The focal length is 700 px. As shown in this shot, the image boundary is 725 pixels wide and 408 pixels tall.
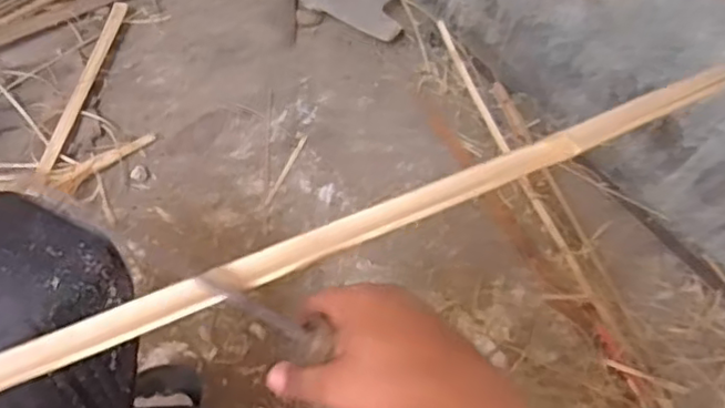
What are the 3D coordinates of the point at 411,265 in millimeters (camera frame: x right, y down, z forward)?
(58, 75, 897)

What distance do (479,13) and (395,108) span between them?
0.187m

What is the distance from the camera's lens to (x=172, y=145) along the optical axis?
93.4 cm

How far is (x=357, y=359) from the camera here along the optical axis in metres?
0.398

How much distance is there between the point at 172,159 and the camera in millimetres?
921

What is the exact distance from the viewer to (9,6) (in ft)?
3.240

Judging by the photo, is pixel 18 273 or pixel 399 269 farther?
pixel 399 269

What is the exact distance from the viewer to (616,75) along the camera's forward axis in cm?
92.7

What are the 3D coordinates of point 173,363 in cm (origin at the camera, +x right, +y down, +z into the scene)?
(-21.6, 18.1, 79.4)

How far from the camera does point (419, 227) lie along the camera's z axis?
91.9 centimetres

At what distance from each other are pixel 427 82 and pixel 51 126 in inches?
21.26

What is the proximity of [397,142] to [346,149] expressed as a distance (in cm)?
7.3

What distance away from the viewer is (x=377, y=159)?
97.8 cm

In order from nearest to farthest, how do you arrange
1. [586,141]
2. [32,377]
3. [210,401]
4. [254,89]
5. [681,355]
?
1. [32,377]
2. [586,141]
3. [210,401]
4. [681,355]
5. [254,89]

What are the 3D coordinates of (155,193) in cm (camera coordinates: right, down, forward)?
(-27.0, -1.3, 89.3)

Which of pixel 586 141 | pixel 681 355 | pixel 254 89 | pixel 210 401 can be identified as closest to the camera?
pixel 586 141

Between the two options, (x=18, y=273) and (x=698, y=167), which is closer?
(x=18, y=273)

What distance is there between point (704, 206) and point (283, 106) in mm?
551

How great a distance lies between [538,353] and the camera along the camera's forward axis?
2.881ft

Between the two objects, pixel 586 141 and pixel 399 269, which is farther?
pixel 399 269

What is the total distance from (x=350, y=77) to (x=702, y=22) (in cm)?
45.0

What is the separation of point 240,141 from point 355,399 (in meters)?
0.616

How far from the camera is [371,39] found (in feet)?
3.561
